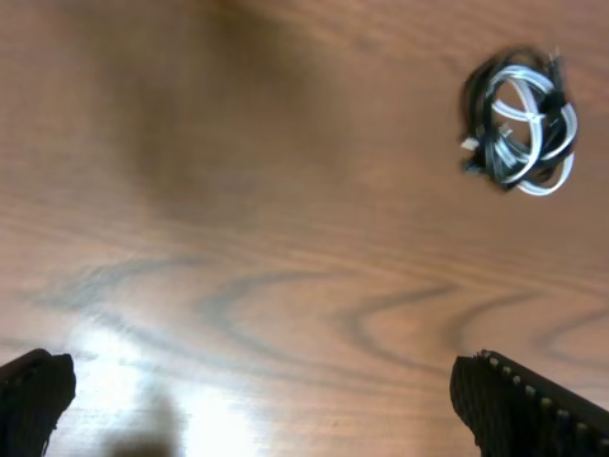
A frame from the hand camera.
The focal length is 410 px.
Estimate the left/right move needed to align the gripper with the coil near (517, 121). Report lengths in centimetres. Leave out the unit. Positive means right.

22.3

So how far away from us is the coil near (517, 121) in this picture? Report lengths in centimetres. Leave out the unit.

36.2

